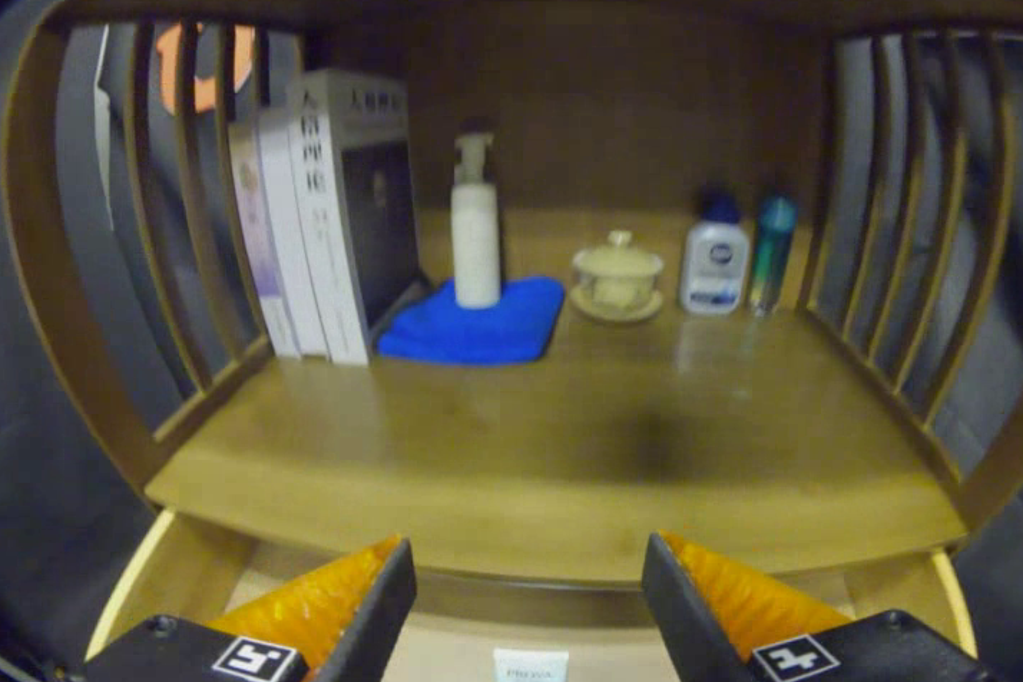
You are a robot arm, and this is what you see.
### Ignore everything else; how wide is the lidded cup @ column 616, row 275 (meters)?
about 0.077 m

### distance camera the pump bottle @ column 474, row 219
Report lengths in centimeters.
about 40.2 cm

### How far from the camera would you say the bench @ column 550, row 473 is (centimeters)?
about 25.1 cm

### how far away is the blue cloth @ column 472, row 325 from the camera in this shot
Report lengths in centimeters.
about 38.7 cm

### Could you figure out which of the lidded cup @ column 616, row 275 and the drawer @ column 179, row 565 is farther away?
the lidded cup

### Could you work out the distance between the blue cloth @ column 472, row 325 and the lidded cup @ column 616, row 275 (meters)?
about 0.133 m

